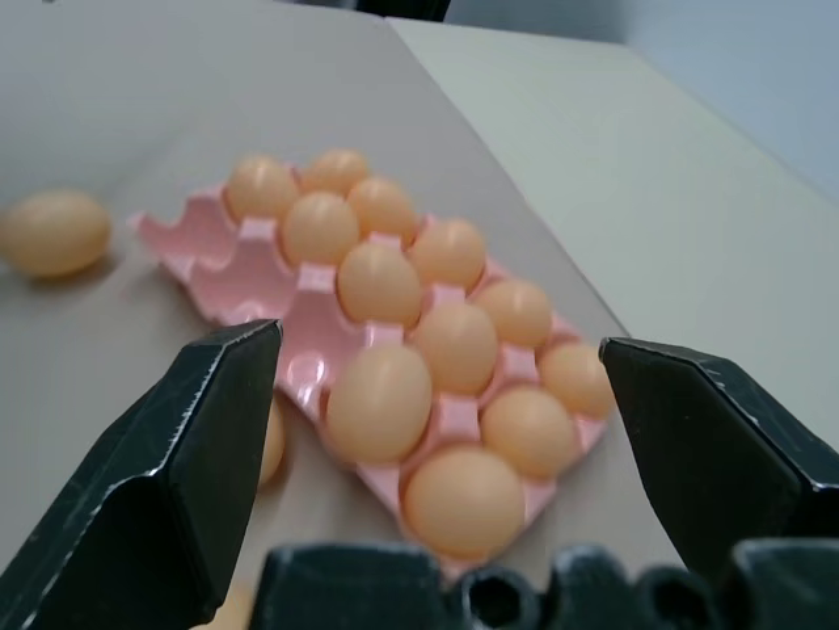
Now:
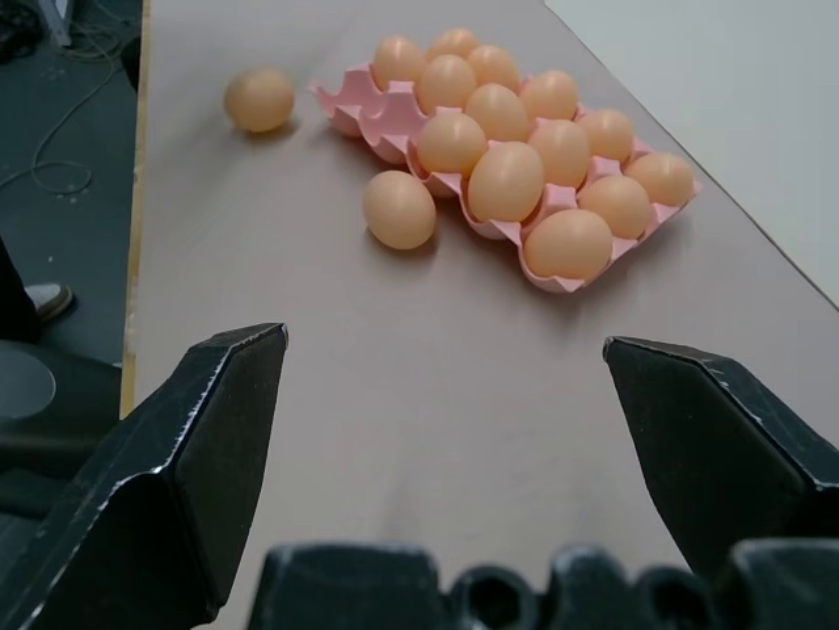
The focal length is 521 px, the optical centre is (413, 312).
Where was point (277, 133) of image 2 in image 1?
[83, 276]
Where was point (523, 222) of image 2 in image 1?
[405, 456]
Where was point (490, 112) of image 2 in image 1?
[371, 283]
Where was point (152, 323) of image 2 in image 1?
out of view
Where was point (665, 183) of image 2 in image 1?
[589, 391]
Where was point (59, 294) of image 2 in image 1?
out of view
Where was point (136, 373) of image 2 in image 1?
out of view
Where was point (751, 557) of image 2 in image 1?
on the gripper
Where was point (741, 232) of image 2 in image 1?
hidden
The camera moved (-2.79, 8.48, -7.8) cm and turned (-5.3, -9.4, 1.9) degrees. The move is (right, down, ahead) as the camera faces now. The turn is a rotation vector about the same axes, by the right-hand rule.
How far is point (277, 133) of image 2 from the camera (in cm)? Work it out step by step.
In image 1: (83, 276)
Lens distortion: small
Without the rotation = (83, 276) rotated by (5.3, 9.4, -1.9) degrees = (188, 241)
Parallax in y = 241 − 133 = 108 px
Pixels from centre = 241 − 312 = -71 px
Depth = (focal length × move down − pixels from centre × move ahead) / parallax = (521 × 8.48 − (-71) × (-7.8)) / 108 = (4418.08 − 553.8) / 108 = 3864.28 / 108 = 35.8 cm
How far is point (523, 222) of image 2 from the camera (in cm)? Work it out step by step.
In image 1: (405, 456)
Lens distortion: small
Without the rotation = (405, 456) rotated by (5.3, 9.4, -1.9) degrees = (494, 405)
Parallax in y = 405 − 222 = 183 px
Pixels from centre = 405 − 312 = 93 px
Depth = (focal length × move down − pixels from centre × move ahead) / parallax = (521 × 8.48 − 93 × (-7.8)) / 183 = (4418.08 − (-725.4)) / 183 = 5143.48 / 183 = 28.1 cm
